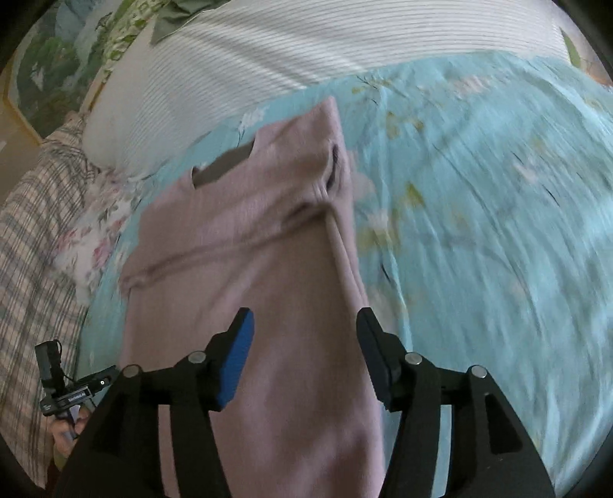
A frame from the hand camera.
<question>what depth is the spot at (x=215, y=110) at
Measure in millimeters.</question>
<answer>The depth is 443 mm.</answer>
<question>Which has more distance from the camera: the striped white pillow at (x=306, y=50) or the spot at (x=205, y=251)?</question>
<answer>Farther: the striped white pillow at (x=306, y=50)</answer>
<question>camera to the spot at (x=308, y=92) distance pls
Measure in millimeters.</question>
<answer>About 387 mm.</answer>
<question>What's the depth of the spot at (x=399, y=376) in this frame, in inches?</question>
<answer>Around 2.8 in.</answer>
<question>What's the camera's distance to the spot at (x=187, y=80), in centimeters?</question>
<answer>Its depth is about 36.8 cm.</answer>
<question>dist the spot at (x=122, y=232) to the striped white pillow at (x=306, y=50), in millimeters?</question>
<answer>About 698 mm, straight-line.</answer>
